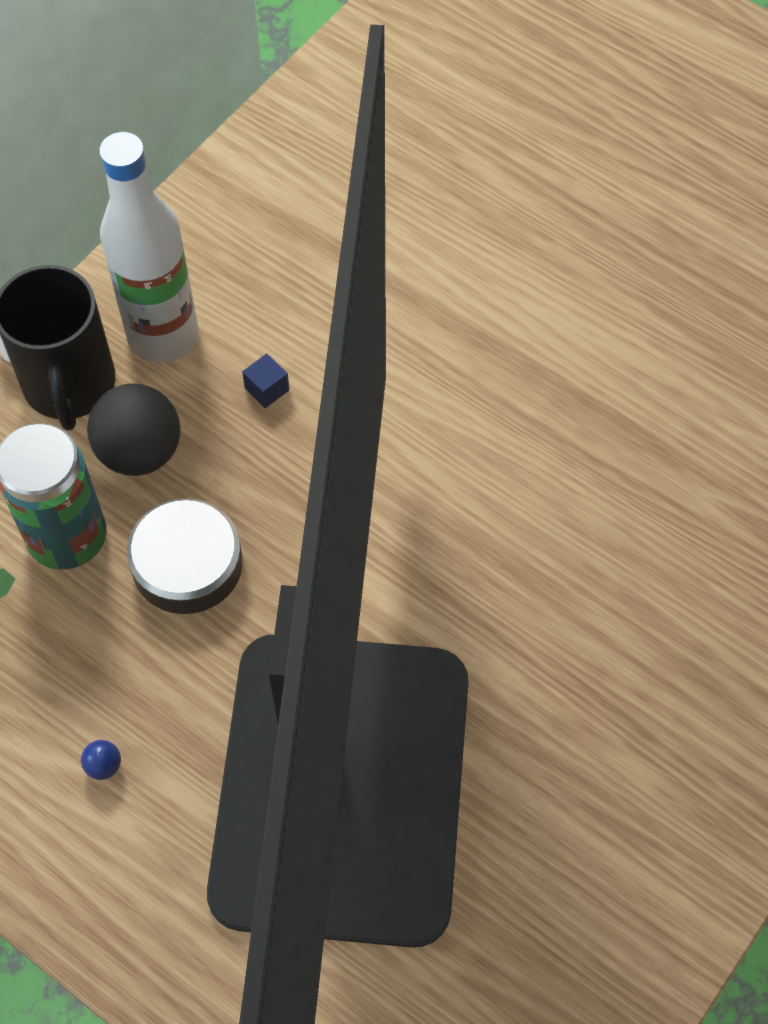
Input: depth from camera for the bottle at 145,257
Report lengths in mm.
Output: 1198 mm
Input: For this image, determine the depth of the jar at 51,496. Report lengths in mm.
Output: 1135 mm
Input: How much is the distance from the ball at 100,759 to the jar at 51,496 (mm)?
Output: 189 mm
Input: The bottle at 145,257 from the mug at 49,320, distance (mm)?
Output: 142 mm
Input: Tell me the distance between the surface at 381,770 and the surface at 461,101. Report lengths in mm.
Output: 634 mm
